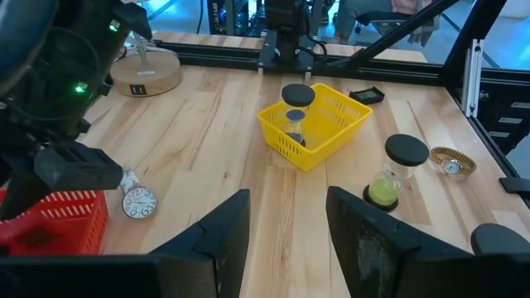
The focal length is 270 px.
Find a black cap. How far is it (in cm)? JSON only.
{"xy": [296, 92], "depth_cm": 36.9}
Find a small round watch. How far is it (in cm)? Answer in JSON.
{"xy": [455, 162], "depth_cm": 40.4}
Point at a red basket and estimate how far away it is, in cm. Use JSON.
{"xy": [72, 210], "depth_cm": 32.2}
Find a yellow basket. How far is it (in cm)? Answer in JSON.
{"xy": [337, 114], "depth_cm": 46.6}
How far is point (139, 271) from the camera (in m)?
0.035
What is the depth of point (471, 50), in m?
0.518
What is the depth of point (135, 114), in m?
0.491
